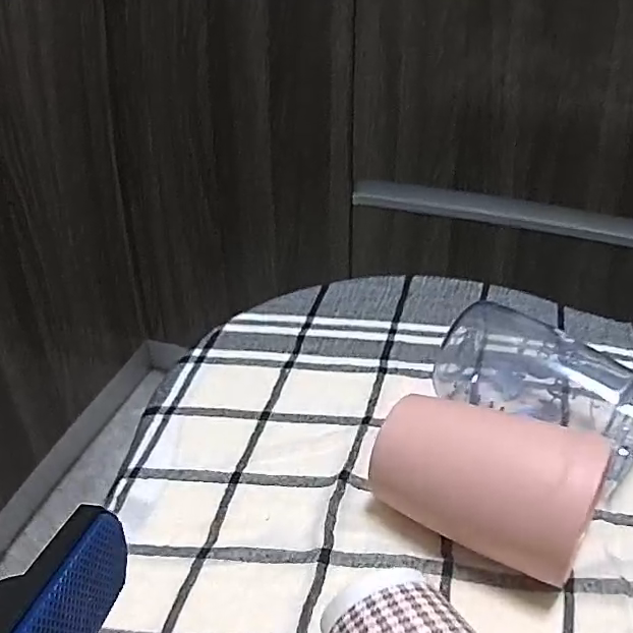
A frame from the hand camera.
width of the pink cup at (501, 484) more than 4 cm? Yes or no?
Yes

Right or left? Which way must the pink cup at (501, 484) be moved for it to appear horizontally centred in the photo?
Left

